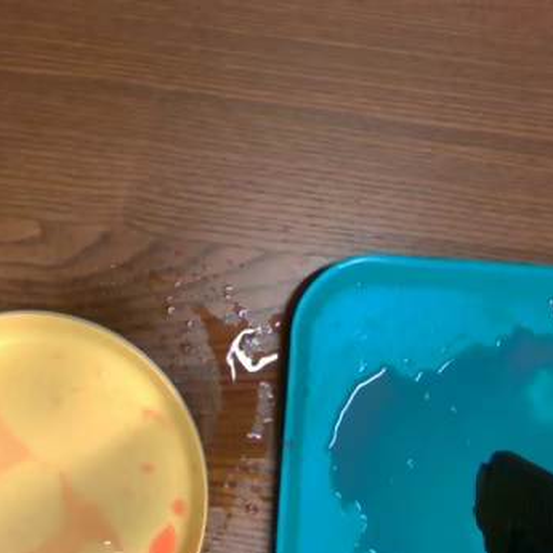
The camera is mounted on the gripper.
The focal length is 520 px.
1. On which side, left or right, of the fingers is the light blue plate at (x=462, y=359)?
Right
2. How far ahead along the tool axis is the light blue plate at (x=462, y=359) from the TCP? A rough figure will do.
About 7 in
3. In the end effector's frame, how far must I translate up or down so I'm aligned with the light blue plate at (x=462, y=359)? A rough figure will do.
4 in down
